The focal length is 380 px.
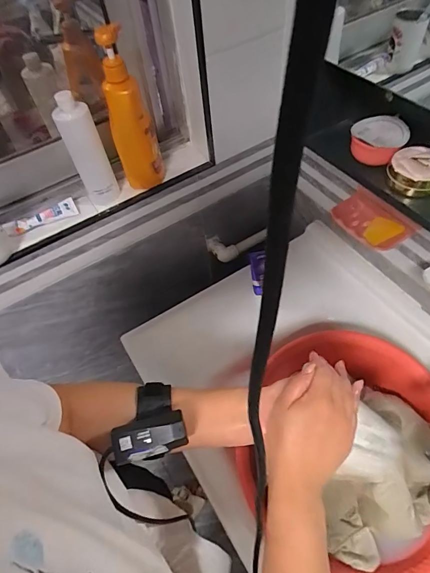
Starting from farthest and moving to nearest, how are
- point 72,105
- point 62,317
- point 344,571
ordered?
point 62,317 > point 72,105 > point 344,571

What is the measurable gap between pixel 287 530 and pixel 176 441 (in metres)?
0.120

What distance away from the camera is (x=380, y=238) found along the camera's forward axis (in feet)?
2.160

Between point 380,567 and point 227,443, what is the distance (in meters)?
0.365

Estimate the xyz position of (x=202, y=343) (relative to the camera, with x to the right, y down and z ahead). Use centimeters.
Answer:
(-2.5, 11.5, 75.8)

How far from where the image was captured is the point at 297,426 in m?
0.361

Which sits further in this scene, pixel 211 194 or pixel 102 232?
pixel 211 194

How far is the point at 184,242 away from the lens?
0.951 m

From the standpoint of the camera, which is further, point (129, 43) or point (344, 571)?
point (129, 43)

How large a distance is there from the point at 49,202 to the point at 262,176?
51.7cm

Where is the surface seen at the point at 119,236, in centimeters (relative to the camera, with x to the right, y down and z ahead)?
(-20.3, -10.6, 80.0)

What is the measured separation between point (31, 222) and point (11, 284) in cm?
13.0

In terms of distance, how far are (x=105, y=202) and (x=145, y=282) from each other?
0.260 meters

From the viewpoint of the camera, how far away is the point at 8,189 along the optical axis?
0.820m

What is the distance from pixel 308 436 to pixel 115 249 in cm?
59.4

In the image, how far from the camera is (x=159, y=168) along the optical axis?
77.6 centimetres

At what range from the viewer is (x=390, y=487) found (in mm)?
416

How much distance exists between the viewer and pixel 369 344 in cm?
64.4

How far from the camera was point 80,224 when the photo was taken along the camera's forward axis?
747 mm

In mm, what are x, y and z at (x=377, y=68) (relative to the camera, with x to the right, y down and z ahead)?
(443, -594, 1026)

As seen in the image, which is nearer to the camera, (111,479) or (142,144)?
(111,479)

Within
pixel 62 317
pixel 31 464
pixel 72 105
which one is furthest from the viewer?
pixel 62 317

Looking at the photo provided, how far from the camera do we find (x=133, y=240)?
2.734 ft
